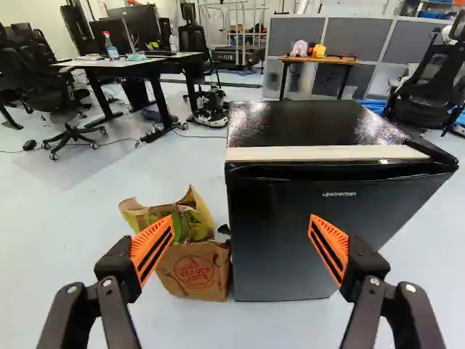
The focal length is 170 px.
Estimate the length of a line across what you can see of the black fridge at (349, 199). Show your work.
True size ~ 43.7 cm
Edge pixels: (228, 201), (427, 199)
Size in pixels = sqrt((427 - 228)**2 + (201 - 199)**2) = 199 px
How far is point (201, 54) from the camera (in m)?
1.890
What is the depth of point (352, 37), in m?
2.225
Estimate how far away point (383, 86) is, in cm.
252.0
